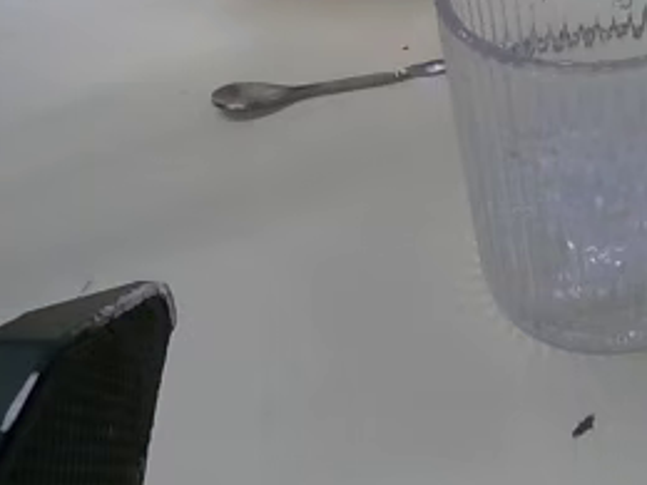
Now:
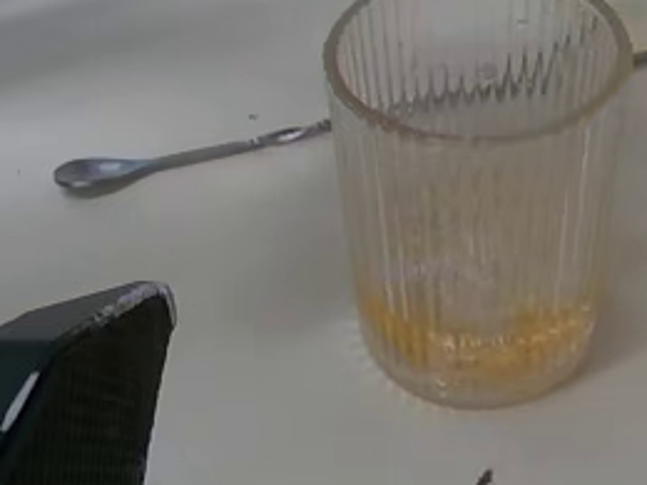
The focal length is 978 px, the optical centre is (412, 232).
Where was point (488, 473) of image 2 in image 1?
[590, 418]
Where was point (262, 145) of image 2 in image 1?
[409, 76]
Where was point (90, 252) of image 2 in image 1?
[237, 173]
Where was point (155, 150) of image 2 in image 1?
[308, 78]
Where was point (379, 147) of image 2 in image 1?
[485, 76]
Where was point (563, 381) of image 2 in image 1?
out of view
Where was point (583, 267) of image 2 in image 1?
out of view
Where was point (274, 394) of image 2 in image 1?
[393, 322]
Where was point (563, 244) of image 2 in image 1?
out of view
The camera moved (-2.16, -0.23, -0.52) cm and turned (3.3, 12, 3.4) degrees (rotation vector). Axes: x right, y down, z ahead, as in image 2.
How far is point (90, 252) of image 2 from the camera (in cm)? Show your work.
In image 1: (237, 173)
Lens distortion: small
With the camera's turn undone = (237, 173) rotated by (-3.3, -12, -3.4) degrees = (13, 245)
Disparity in x = 13 - 90 = -77 px
Pixels from centre = 13 - 412 = -399 px
Depth = (focal length · move right - pixels from centre · move ahead) / disparity = (978 · (-2.16) - (-399) · (-0.52)) / (-77) = (-2112.48 - 207.48) / (-77) = -2319.96 / (-77) = 30.1 cm
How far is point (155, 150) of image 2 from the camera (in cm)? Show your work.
In image 1: (308, 78)
Lens distortion: small
With the camera's turn undone = (308, 78) rotated by (-3.3, -12, -3.4) degrees = (87, 143)
Disparity in x = 87 - 155 = -68 px
Pixels from centre = 87 - 412 = -325 px
Depth = (focal length · move right - pixels from centre · move ahead) / disparity = (978 · (-2.16) - (-325) · (-0.52)) / (-68) = (-2112.48 - 169) / (-68) = -2281.48 / (-68) = 33.6 cm
